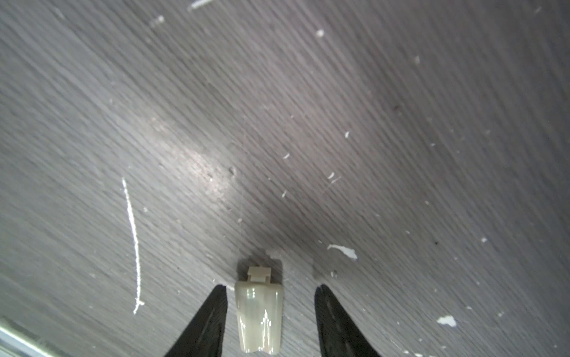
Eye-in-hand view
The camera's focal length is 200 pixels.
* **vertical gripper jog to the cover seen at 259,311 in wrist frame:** 1 cm down
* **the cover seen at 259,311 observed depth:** 10 cm
